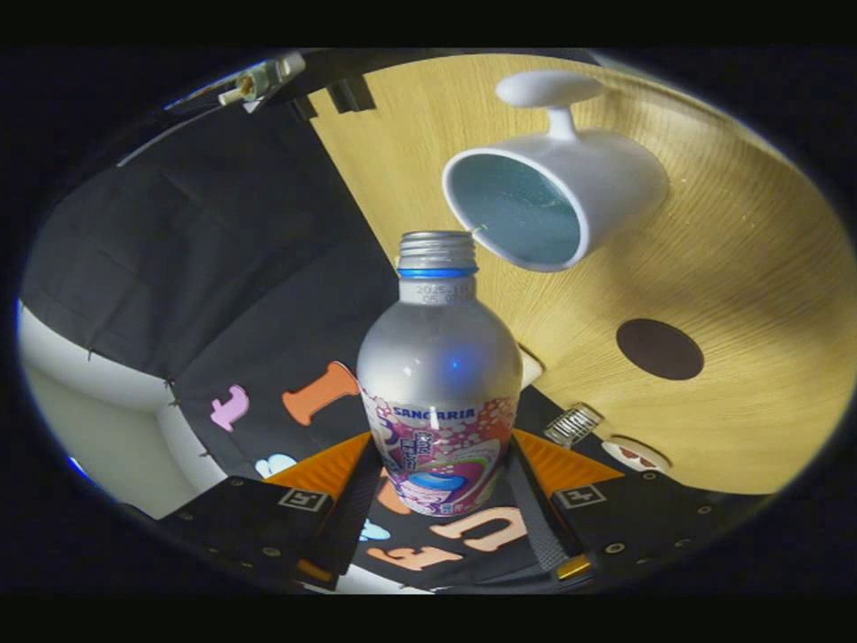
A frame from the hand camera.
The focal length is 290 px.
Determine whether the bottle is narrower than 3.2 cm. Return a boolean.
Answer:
False
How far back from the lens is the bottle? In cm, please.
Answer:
Maybe 8.8 cm.
